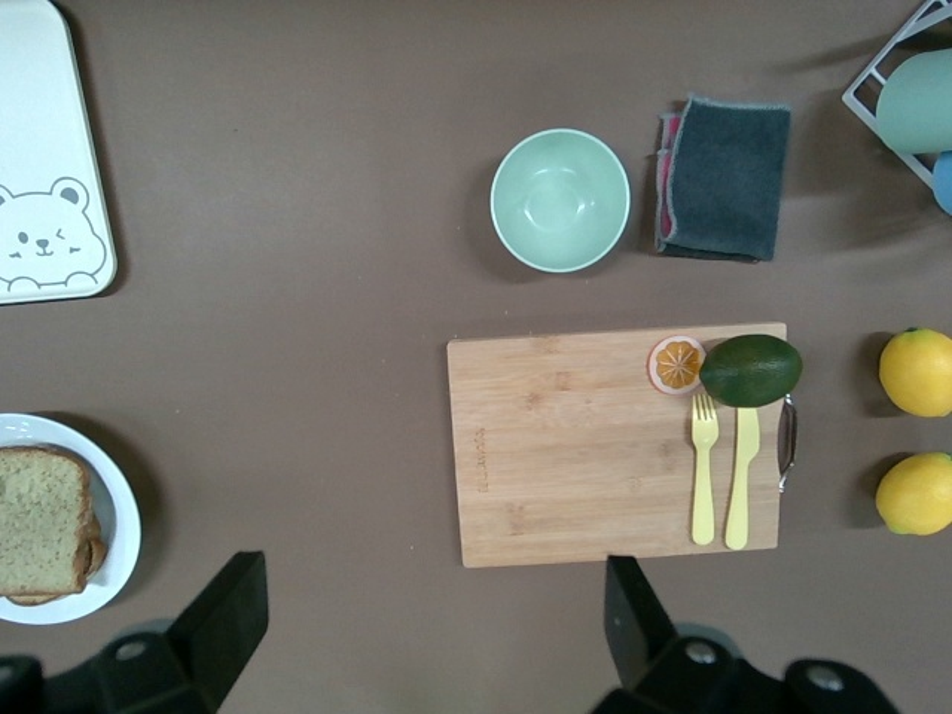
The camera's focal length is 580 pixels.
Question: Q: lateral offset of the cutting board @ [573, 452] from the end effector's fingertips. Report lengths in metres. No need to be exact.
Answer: right: 0.11m

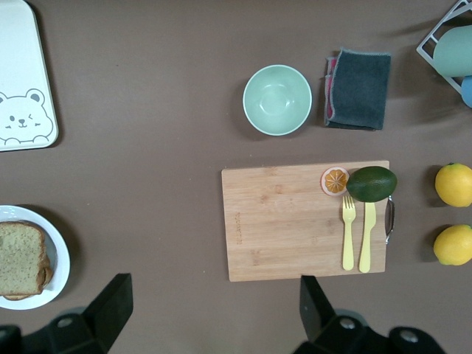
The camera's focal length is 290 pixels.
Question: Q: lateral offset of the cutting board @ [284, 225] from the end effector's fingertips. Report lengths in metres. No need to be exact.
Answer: right: 0.11m

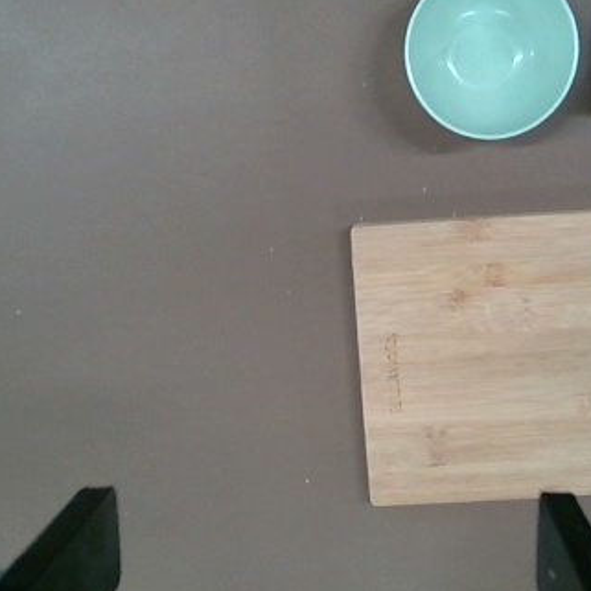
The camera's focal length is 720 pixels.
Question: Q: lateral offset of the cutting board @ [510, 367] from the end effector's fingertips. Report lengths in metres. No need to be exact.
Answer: right: 0.12m

